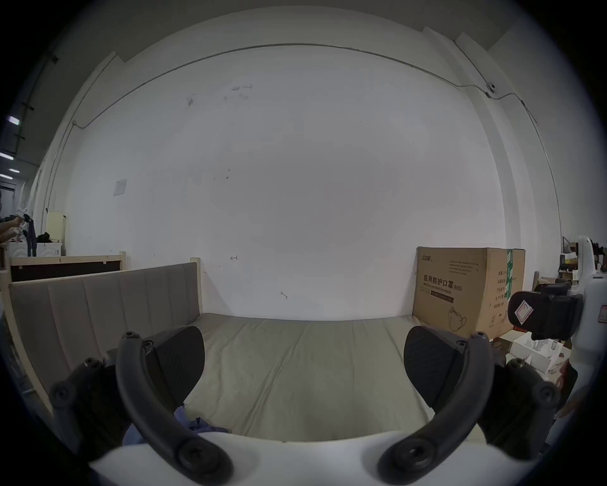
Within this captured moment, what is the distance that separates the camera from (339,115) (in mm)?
1133

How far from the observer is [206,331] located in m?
0.812

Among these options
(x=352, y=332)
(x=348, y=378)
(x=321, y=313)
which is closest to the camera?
(x=348, y=378)

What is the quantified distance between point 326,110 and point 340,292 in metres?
1.338

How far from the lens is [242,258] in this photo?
1106 millimetres

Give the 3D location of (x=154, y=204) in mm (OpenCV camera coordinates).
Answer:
(-1198, -314, 1100)

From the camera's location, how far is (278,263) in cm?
110.9

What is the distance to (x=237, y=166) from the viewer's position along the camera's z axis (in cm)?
111.9

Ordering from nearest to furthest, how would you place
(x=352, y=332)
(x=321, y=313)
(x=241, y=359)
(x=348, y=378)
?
(x=348, y=378) → (x=241, y=359) → (x=352, y=332) → (x=321, y=313)

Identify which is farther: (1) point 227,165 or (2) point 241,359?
(1) point 227,165

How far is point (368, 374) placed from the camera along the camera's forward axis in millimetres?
527

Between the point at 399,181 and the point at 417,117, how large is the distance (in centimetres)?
75.2

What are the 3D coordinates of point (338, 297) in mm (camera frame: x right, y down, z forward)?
(222, 342, 1108)

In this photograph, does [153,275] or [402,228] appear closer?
[153,275]

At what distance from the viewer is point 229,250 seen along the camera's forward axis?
1106 mm

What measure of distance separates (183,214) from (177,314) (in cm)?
70.6

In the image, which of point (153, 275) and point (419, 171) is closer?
point (153, 275)

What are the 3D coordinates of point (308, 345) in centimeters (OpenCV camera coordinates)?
(2.2, 48.6, 77.2)

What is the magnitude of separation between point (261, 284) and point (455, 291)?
1.145 m

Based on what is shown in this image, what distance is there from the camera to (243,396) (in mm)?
402

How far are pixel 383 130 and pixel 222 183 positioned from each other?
126.1 cm

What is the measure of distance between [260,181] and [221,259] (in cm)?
57.3

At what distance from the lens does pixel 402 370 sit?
51.4cm
